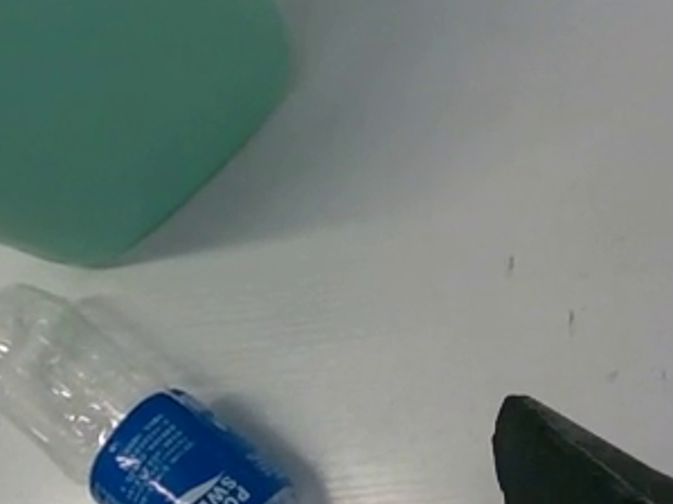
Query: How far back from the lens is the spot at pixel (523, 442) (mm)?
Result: approx. 133 mm
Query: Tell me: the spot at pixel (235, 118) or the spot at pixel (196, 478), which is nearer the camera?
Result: the spot at pixel (196, 478)
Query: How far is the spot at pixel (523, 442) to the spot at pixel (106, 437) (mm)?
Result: approx. 279 mm
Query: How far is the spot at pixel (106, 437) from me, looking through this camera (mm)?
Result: approx. 375 mm
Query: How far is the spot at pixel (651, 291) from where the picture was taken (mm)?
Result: approx. 386 mm
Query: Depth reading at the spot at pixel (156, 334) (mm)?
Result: approx. 441 mm
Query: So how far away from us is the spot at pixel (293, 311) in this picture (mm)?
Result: approx. 425 mm
